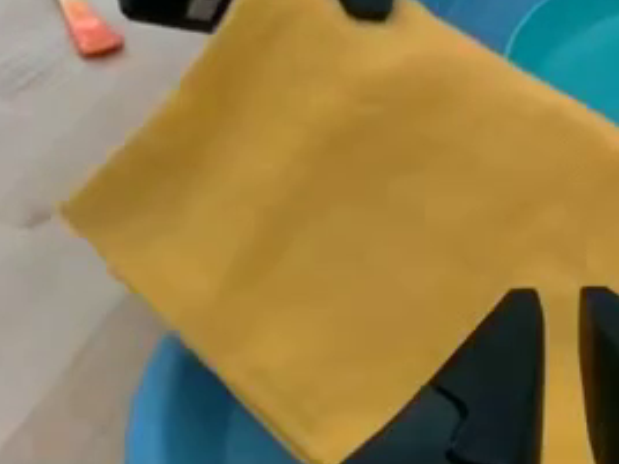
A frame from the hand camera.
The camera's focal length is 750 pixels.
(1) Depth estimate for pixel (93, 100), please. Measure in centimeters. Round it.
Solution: 36 centimeters
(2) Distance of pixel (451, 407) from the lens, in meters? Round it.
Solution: 0.07 meters
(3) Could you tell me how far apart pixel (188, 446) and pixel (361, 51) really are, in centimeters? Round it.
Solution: 11 centimeters
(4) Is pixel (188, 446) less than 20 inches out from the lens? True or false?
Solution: true
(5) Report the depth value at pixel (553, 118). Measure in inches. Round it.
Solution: 7 inches
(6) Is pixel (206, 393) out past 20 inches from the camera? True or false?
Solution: false
